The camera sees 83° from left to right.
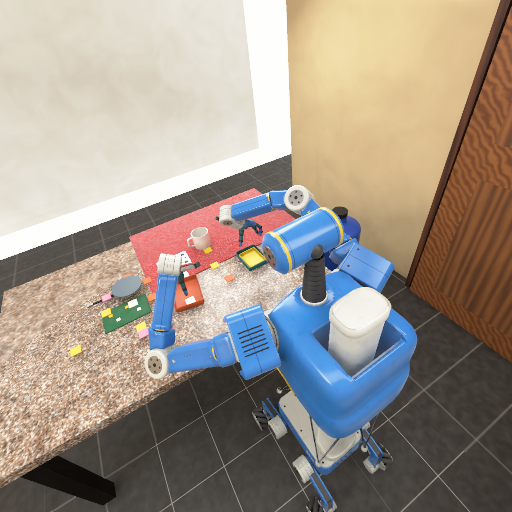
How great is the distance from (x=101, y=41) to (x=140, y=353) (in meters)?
3.551

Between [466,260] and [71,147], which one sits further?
[71,147]

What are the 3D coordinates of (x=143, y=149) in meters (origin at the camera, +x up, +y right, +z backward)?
(1.456, -1.538, -3.915)

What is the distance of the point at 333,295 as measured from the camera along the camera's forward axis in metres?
0.825

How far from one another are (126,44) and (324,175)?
2717 millimetres

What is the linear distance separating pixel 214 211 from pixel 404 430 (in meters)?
1.727

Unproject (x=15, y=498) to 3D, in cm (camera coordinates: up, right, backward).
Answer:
(-131.4, -130.3, -155.1)

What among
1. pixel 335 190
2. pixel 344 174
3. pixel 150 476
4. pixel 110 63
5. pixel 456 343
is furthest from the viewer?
pixel 110 63

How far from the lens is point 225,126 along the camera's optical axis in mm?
4315

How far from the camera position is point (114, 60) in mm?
3261

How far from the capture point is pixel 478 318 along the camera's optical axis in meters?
1.834

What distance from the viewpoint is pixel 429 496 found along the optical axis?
1.364 meters

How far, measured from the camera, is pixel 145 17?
3.196 m

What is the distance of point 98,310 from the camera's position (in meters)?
1.431

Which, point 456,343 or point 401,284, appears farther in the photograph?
point 401,284

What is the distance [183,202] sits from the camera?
373.4cm

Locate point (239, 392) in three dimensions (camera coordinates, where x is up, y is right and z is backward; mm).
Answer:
(-873, -106, -1832)

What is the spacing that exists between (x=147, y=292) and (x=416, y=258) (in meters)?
1.848

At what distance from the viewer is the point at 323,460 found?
1238 mm

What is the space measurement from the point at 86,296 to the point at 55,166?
9.391 ft

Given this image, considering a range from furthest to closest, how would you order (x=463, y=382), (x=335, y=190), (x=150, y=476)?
1. (x=335, y=190)
2. (x=463, y=382)
3. (x=150, y=476)

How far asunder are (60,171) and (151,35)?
1953 millimetres
